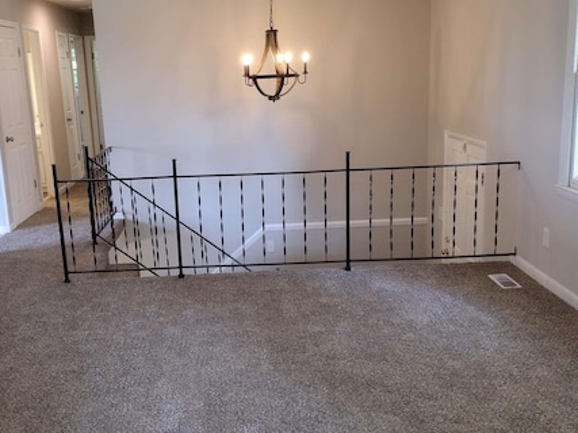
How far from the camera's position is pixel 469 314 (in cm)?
393

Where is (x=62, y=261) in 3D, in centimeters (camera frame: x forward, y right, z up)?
(495, -188, -38)

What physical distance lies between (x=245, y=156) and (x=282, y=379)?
3831mm

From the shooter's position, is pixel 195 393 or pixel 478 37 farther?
pixel 478 37

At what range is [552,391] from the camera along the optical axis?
9.92 ft

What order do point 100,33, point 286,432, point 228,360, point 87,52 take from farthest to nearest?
1. point 87,52
2. point 100,33
3. point 228,360
4. point 286,432

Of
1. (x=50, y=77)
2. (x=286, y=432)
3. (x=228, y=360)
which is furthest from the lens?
(x=50, y=77)

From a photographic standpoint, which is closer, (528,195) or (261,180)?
(528,195)

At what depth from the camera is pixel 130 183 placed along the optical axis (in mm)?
6485

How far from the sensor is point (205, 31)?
20.7ft

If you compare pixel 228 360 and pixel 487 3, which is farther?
pixel 487 3

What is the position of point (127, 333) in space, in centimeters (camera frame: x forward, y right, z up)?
(372, -100, -72)

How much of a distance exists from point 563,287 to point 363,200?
119 inches

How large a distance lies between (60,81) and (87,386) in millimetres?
6244

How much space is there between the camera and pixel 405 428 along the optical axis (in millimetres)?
2739

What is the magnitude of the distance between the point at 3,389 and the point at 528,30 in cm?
409

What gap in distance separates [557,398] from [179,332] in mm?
2084

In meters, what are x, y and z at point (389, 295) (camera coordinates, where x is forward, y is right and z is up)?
(4.26, 0.68, -0.54)

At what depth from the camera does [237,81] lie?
6453 mm

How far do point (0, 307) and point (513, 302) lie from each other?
3.48 metres

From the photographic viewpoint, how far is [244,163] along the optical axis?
667cm

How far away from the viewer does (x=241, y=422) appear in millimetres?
2785

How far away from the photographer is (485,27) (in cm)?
515
